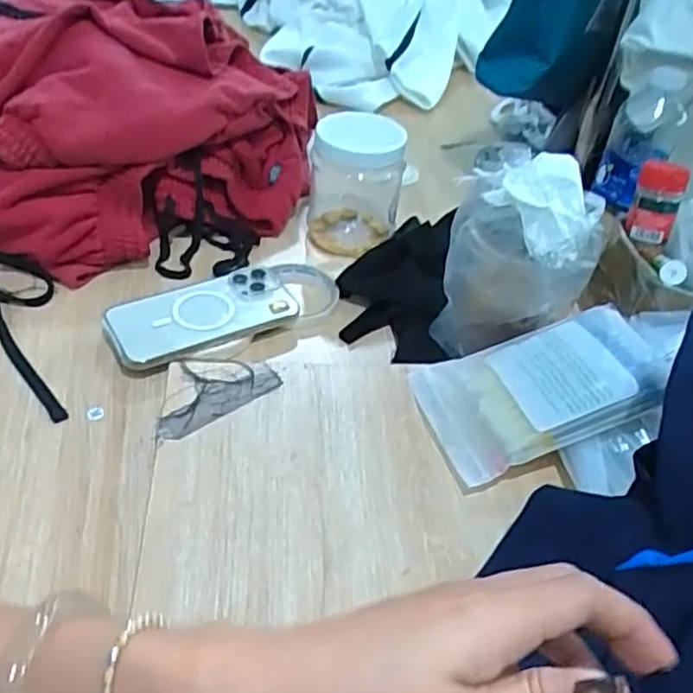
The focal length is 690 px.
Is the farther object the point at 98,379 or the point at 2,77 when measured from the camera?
the point at 2,77

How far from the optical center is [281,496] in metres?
0.454

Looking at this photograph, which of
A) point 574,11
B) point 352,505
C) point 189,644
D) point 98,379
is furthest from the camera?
point 574,11

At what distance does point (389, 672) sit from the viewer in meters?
0.211

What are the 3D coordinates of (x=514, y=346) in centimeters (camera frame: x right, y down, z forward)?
(13.1, 0.0, 53.2)

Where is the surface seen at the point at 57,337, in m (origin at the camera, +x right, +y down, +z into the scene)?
(-0.256, -0.008, 0.606)

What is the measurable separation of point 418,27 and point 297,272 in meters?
0.560

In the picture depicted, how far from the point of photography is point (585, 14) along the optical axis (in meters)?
0.722

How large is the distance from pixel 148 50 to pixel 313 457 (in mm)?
465

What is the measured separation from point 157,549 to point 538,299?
319 mm

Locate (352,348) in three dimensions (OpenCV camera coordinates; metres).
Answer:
(0.005, 0.002, 0.633)

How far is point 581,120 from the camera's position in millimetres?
818

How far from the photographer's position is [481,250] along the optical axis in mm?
526

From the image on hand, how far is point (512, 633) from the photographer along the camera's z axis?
22.5 cm

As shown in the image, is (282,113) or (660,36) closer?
(660,36)

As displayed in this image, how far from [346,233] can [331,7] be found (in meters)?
0.558

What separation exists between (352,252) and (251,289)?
0.445 feet

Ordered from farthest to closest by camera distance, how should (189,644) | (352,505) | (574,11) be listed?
(574,11) → (352,505) → (189,644)

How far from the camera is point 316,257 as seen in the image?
71.9cm

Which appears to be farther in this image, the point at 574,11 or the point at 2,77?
the point at 574,11

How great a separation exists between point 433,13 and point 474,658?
104.9cm

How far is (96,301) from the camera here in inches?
25.67

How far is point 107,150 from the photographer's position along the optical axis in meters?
0.643
